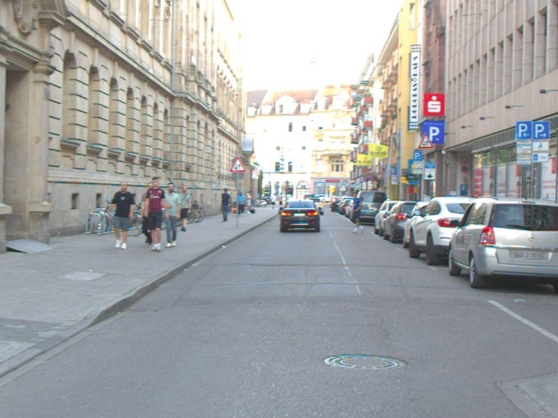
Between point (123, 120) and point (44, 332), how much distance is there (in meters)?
27.9

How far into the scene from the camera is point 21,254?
19609mm

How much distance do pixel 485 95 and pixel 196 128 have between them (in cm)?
1862

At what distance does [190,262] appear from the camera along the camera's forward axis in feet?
70.6

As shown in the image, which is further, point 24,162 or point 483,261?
point 24,162

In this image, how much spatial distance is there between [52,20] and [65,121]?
812 centimetres

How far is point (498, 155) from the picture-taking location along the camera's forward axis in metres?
39.6

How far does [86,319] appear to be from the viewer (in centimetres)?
1172

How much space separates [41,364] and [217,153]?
2711 inches

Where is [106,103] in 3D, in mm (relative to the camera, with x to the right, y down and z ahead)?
(-6461, -3747, 34588)

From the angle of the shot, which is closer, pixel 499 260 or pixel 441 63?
pixel 499 260

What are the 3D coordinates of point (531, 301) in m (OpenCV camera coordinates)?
(3.87, 1.36, 14.78)

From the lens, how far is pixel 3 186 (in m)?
19.6

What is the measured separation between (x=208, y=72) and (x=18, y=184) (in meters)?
42.2

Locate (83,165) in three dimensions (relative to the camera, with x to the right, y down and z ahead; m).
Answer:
(-6.62, -1.38, 31.22)

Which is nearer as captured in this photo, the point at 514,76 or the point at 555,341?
the point at 555,341

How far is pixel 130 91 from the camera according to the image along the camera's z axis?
40.1 m

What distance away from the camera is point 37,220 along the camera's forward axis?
2248 cm

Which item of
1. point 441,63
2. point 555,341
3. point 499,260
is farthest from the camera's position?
point 441,63

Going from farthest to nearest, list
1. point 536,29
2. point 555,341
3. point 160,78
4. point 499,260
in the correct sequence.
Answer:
point 160,78 > point 536,29 > point 499,260 > point 555,341

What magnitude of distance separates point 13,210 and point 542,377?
53.6 feet

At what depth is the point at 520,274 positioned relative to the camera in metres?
16.5

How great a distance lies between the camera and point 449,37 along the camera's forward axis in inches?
2094
